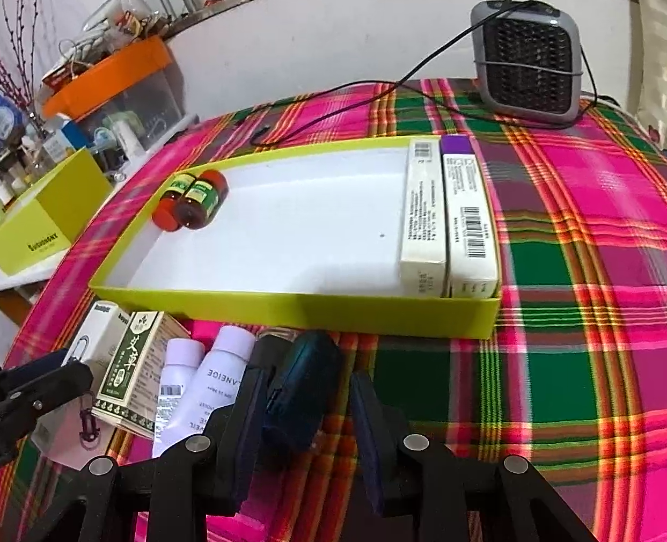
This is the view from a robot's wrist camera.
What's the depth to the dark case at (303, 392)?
13.1 cm
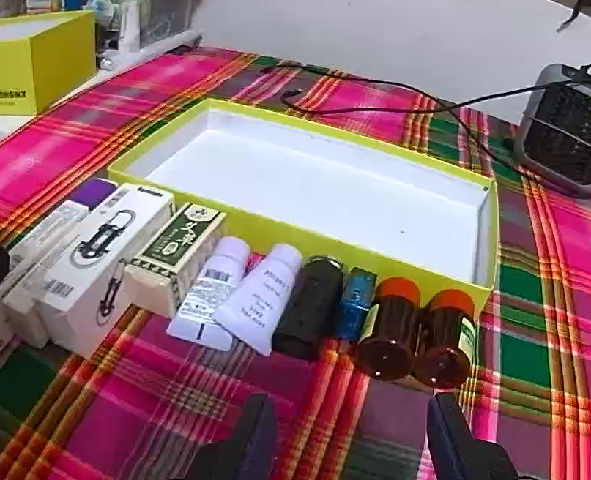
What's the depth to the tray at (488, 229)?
32.1 cm
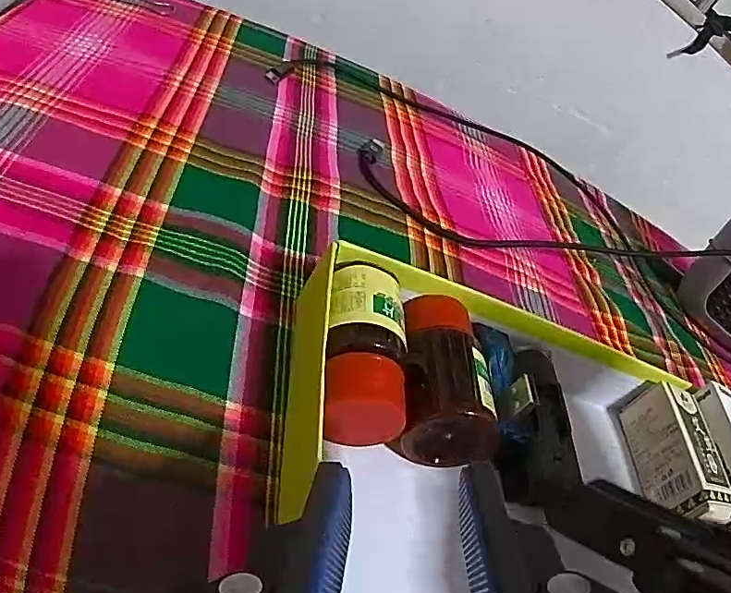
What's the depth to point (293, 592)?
7.5 cm
